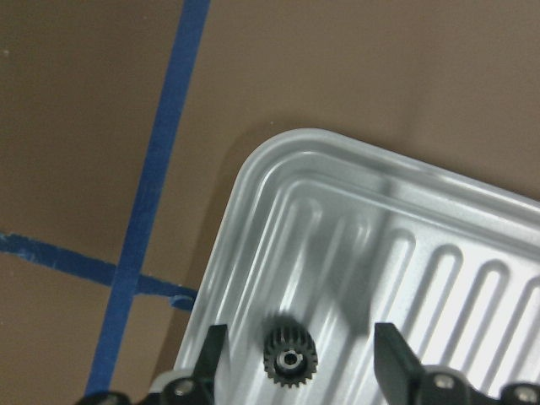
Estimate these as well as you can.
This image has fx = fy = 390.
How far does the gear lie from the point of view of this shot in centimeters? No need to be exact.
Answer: I'd estimate 16 centimetres.
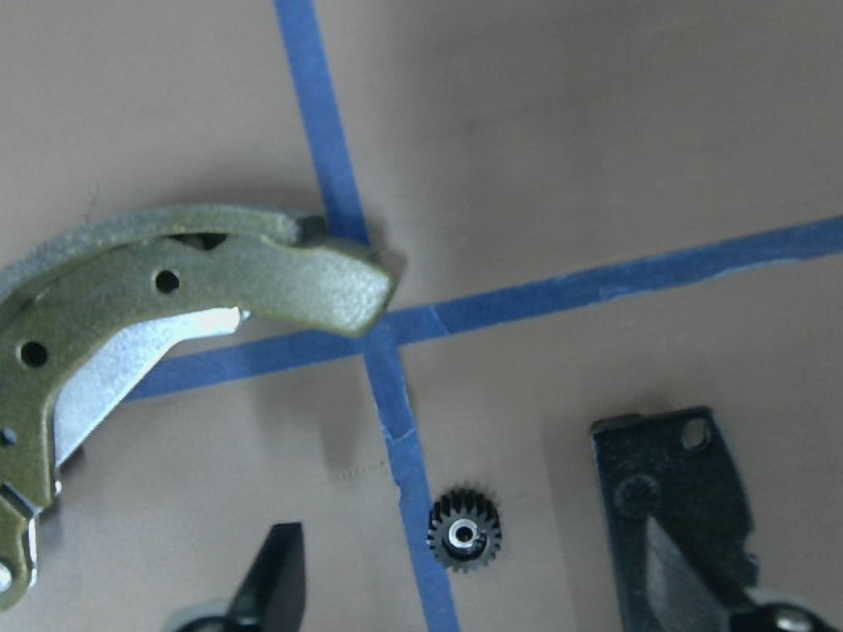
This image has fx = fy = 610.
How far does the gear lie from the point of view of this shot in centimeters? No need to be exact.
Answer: I'd estimate 18 centimetres.
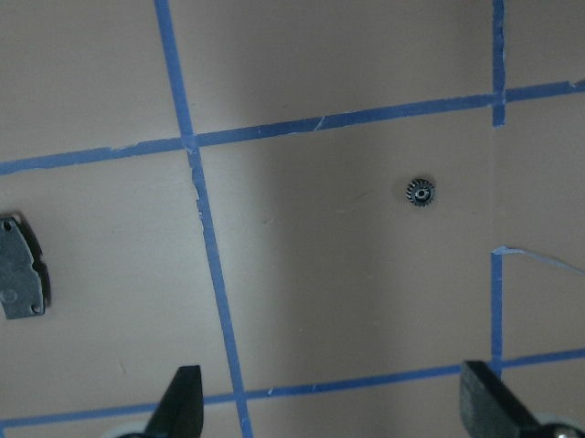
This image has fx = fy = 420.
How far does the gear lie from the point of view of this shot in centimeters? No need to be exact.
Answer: I'd estimate 35 centimetres.
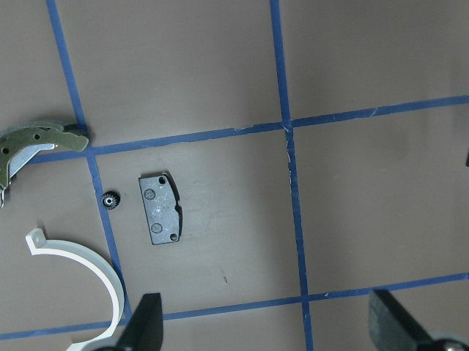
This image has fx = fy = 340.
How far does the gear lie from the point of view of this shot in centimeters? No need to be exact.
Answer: I'd estimate 41 centimetres.
